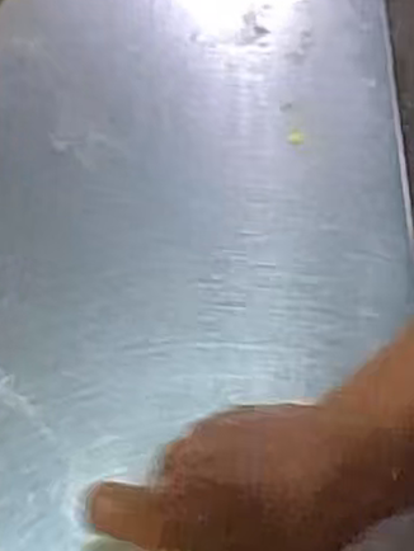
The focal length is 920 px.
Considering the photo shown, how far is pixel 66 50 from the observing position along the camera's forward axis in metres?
0.75

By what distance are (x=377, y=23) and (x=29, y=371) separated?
1.320 feet

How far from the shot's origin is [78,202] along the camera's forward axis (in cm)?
66.4

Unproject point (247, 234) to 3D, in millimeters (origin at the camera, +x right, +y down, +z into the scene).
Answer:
(28, -29, 649)

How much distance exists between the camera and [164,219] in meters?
0.65

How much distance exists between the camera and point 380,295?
2.041 ft

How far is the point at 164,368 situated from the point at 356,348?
0.12 meters

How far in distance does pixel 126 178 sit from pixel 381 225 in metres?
0.19

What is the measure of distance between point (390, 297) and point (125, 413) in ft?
0.63

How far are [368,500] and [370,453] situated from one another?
0.02m

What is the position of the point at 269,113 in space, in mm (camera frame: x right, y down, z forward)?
(48, -124, 705)

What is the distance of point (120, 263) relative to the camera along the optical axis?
0.64 m

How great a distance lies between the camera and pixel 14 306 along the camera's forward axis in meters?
0.62

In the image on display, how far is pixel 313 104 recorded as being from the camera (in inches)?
27.90

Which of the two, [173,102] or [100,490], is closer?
[100,490]

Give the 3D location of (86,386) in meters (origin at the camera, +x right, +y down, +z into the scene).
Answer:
(-0.076, 0.070, 0.586)

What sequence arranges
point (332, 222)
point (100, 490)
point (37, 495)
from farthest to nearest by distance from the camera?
point (332, 222) → point (37, 495) → point (100, 490)

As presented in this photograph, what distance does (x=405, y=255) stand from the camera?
639mm

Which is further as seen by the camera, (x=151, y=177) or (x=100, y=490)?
(x=151, y=177)

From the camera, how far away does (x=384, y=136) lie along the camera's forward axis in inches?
27.36

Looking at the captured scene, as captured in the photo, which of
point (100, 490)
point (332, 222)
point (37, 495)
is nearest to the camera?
point (100, 490)

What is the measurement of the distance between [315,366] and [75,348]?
0.15 meters

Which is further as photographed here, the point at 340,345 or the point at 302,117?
the point at 302,117
